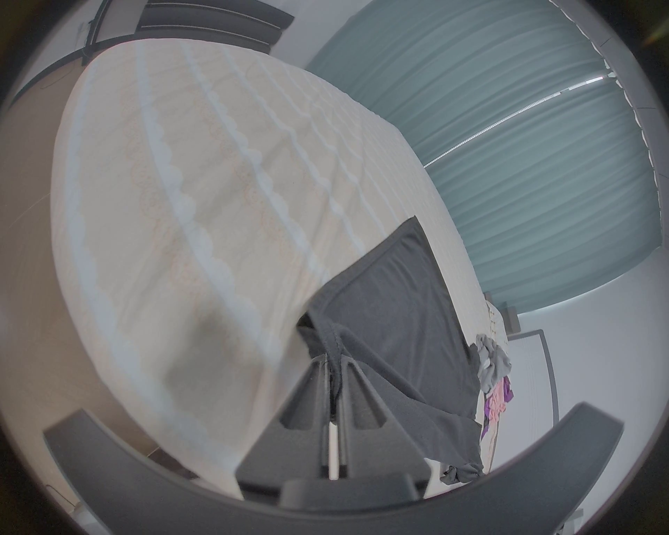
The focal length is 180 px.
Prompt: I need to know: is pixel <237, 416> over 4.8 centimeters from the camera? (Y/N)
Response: Y

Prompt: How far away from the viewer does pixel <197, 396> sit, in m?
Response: Around 0.076 meters

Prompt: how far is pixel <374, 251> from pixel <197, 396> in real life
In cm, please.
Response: Around 23.1 centimeters

